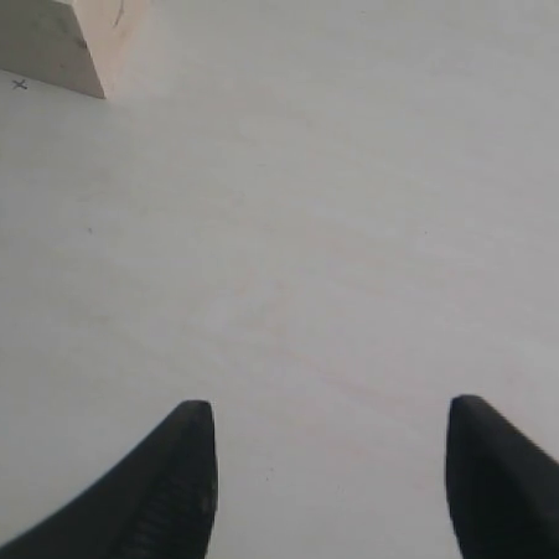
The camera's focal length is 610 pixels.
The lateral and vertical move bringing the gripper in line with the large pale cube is 5.3 inches left and 2.9 inches up.
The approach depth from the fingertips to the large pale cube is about 10.0 inches.
